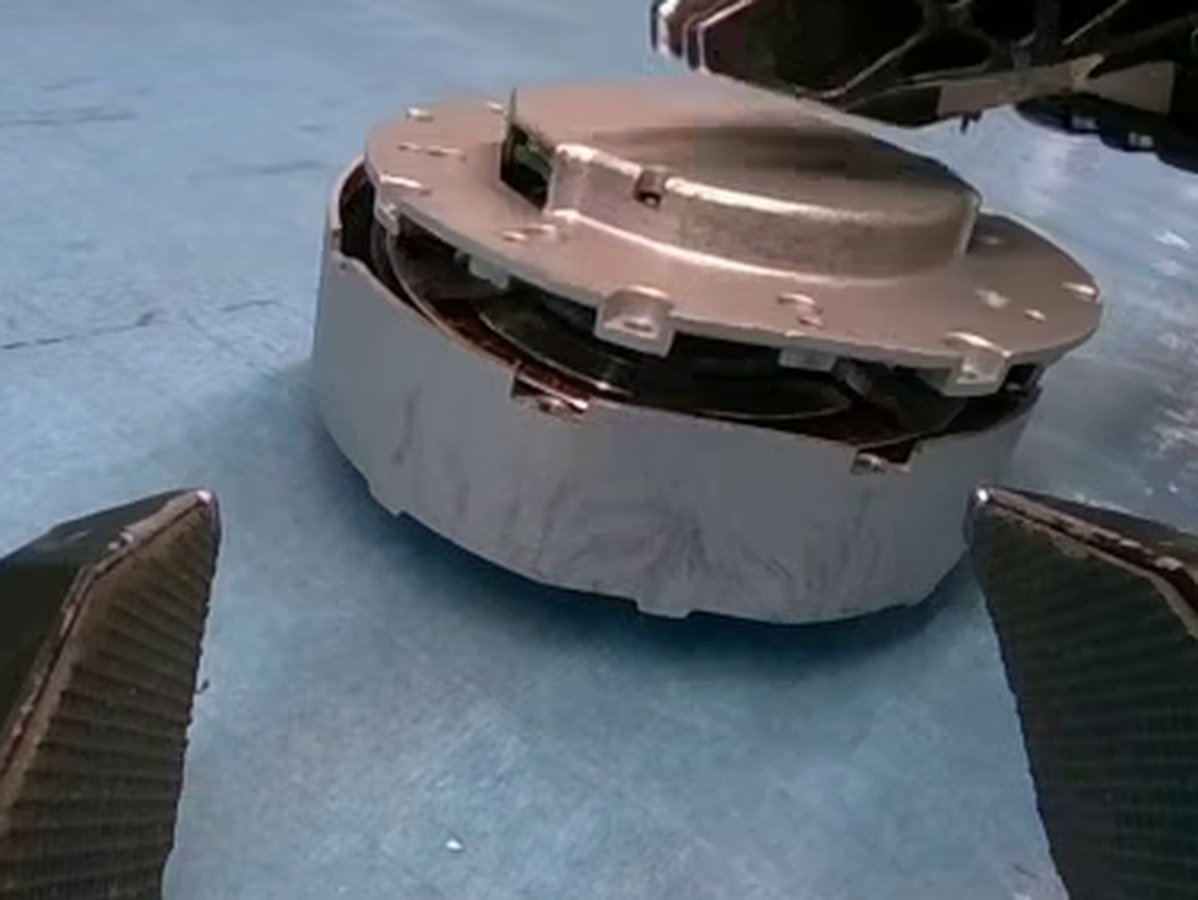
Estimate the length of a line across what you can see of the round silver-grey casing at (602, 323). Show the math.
Real size ≈ 8.3 cm
Edge pixels: (324, 242), (1014, 443)
Size in the image = √((1014 − 324)² + (443 − 242)²) = 719 px
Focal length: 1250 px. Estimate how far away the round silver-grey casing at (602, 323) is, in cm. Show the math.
Distance from the camera = focal length × real size ÷ size in the image = 1250 × 8.3 ÷ 719 = 14.4 cm
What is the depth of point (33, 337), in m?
0.183
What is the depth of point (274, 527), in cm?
15.4
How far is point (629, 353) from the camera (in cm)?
13.2
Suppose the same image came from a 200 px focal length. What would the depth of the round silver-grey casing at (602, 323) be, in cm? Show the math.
Distance from the camera = focal length × real size ÷ size in the image = 200 × 8.3 ÷ 719 = 2.3 cm
